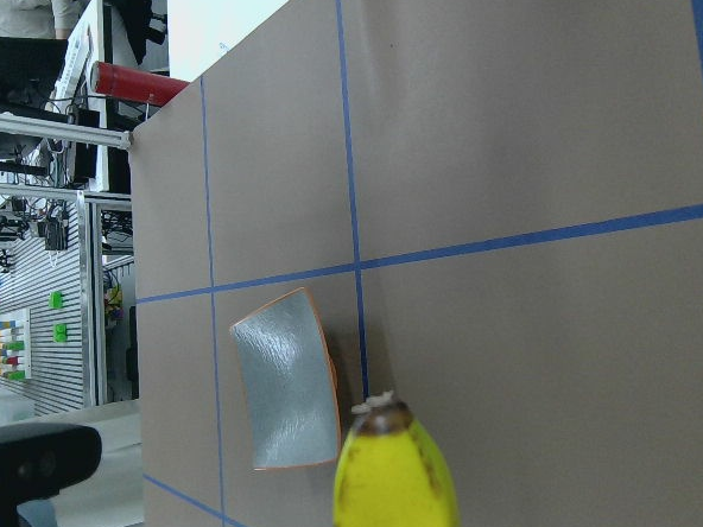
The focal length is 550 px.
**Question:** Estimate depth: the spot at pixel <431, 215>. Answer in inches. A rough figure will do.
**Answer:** The depth is 23 in.

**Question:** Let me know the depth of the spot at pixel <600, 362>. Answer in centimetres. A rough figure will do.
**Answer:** The spot at pixel <600, 362> sits about 45 cm away.

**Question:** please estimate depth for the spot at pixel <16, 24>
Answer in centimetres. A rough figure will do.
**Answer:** Somewhere near 226 cm.

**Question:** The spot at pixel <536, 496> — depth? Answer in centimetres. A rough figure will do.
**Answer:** It's roughly 49 cm from the lens.

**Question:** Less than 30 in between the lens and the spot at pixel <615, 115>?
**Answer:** Yes.

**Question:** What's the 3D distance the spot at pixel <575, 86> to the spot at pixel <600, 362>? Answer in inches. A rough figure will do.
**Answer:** Straight line: 9 in.

